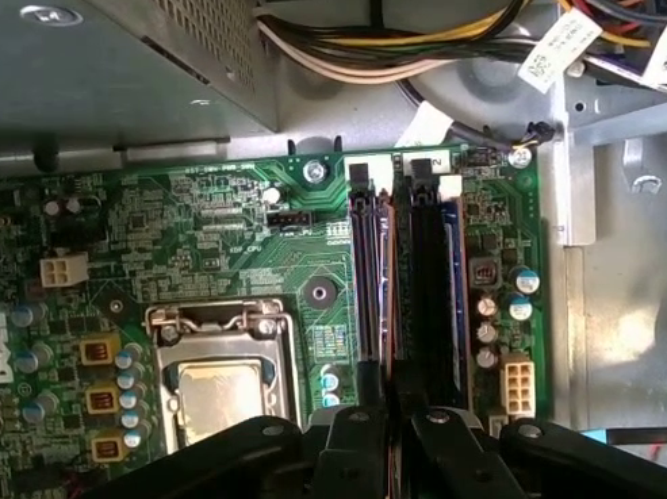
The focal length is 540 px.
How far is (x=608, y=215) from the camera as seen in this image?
201mm

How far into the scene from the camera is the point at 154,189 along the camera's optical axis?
0.19 m

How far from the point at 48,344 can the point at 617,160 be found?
22.5 cm

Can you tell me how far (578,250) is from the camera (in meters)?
0.20

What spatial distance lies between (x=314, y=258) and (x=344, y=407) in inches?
2.86

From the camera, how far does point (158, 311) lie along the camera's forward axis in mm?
195

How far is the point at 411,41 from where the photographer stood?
0.18m

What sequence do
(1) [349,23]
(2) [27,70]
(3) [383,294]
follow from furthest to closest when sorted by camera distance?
1. (1) [349,23]
2. (3) [383,294]
3. (2) [27,70]

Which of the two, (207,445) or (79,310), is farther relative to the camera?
(79,310)

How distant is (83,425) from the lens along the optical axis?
0.669ft

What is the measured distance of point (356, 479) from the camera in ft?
0.29

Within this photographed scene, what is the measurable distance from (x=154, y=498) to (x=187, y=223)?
119 mm

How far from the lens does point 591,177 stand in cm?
19.0

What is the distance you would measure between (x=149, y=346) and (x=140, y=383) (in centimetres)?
1.4

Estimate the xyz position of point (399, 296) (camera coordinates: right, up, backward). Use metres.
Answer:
(0.021, -0.015, -0.172)

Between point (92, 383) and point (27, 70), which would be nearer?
point (27, 70)

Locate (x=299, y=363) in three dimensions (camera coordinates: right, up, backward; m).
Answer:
(-0.012, -0.041, -0.195)

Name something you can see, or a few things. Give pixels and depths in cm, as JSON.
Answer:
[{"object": "green motherboard", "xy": [184, 215], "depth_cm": 19.3}, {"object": "metal power supply box", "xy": [76, 26], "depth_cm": 6.5}, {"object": "processor socket", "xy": [218, 391], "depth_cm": 19.5}]
